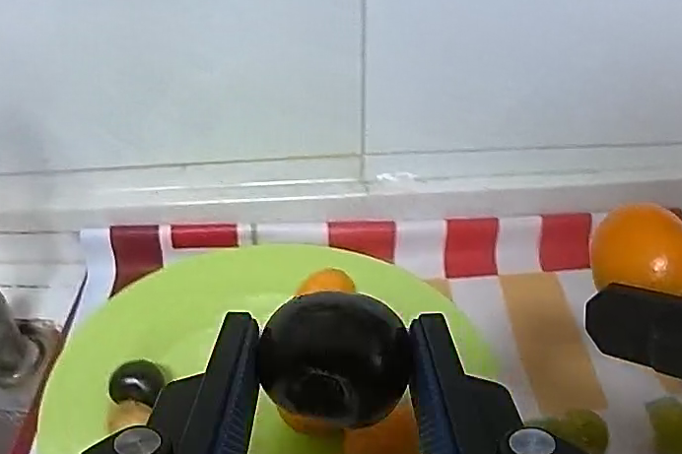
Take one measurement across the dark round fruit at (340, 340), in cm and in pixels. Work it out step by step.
Physical size ≈ 2.6 cm
Edges: (315, 418), (356, 293)
Size in the image = √((356 - 315)² + (418 - 293)²) = 132 px
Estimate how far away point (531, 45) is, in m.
0.330
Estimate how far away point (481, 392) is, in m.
0.092
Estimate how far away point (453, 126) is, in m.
0.356
